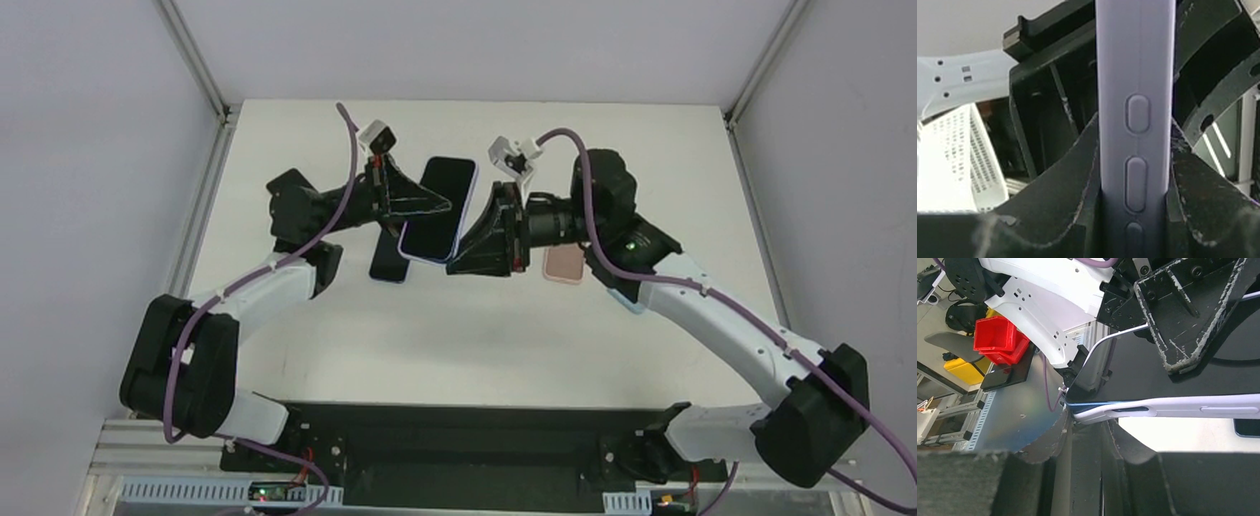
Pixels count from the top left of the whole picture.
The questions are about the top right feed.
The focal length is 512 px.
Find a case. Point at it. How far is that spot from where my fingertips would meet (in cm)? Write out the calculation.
Where the fingertips would meet: pixel (1134, 120), depth ≈ 14.9 cm
Case: pixel (1137, 2), depth ≈ 7.8 cm
Ahead = object depth - fingertip depth = 7.8 - 14.9 = -7.1 cm
Right of the fingertips ≈ 0.1 cm
Down from the fingertips ≈ -2.6 cm
Distance = √(ahead² + right² + down²) = √((-7.1)² + 0.1² + (-2.6)²) = 7.6 cm
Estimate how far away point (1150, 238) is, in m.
0.09
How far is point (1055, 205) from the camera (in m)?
0.08
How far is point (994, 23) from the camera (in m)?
0.86
